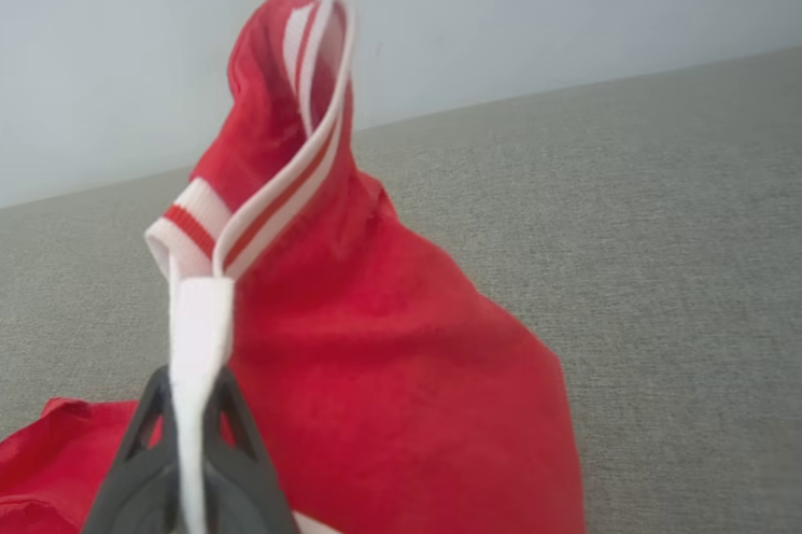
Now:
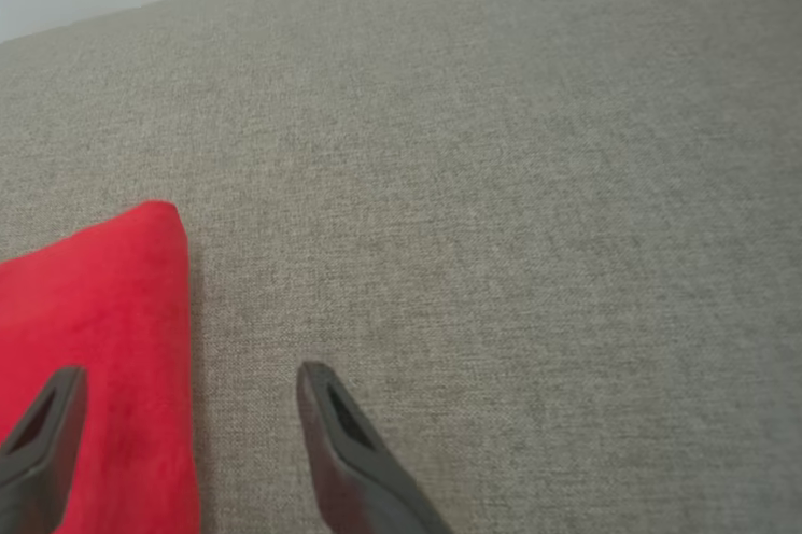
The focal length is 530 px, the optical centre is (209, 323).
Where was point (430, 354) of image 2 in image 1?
[613, 506]
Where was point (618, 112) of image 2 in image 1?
[792, 301]
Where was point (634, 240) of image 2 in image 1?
[799, 426]
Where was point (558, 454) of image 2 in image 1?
out of view
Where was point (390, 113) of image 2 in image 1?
[577, 282]
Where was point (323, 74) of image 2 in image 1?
[514, 237]
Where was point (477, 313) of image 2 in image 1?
[655, 476]
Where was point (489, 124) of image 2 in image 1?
[670, 302]
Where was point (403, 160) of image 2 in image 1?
[590, 329]
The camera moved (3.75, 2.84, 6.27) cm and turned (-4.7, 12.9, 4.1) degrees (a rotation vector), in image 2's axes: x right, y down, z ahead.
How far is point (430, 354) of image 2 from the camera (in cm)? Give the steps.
In image 1: (613, 506)
Lens distortion: too large to triangulate
Depth by eye ≈ 13.6 cm
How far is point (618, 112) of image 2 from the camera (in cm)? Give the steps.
In image 1: (792, 301)
Lens distortion: too large to triangulate
Depth by eye ≈ 16.5 cm
